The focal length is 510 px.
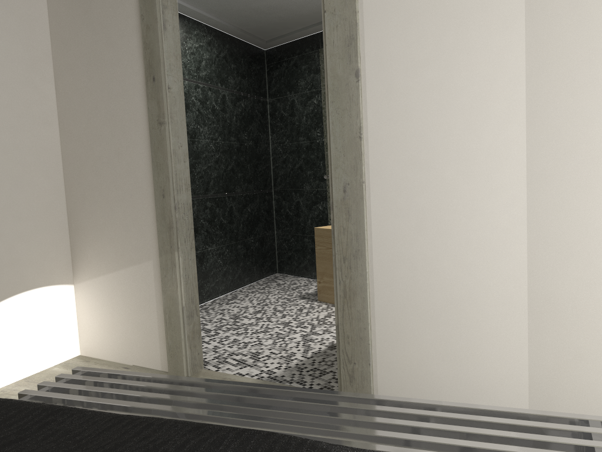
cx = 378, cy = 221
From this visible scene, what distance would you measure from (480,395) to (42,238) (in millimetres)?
3008

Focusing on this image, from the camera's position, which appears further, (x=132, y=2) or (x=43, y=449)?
(x=132, y=2)

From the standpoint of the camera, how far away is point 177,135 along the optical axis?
10.3 ft

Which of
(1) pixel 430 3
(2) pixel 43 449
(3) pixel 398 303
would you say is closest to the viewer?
(2) pixel 43 449

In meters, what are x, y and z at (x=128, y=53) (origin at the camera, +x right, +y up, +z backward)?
(-1.55, 1.05, -3.20)

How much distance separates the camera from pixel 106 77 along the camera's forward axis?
10.9 feet

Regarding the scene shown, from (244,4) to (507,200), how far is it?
3.57 m

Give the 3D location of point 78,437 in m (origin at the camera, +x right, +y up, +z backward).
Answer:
(-0.55, -0.39, -0.93)

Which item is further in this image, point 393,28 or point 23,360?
point 23,360

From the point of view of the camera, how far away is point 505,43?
2.28m

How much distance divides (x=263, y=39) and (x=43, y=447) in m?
5.72

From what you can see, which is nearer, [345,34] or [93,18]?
[345,34]

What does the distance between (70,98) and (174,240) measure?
1.31 m

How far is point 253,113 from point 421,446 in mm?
5367

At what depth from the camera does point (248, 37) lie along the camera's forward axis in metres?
5.76

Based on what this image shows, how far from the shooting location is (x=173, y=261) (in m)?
3.19

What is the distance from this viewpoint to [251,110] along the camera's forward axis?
6.04 metres

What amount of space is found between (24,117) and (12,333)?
4.57ft

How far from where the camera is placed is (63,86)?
3.52m

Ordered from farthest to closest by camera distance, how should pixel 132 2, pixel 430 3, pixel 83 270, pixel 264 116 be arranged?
pixel 264 116 → pixel 83 270 → pixel 132 2 → pixel 430 3

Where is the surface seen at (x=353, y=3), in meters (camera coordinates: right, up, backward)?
(-0.12, 1.05, -2.46)

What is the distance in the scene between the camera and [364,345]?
262cm

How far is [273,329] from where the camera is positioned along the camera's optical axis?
4.20m
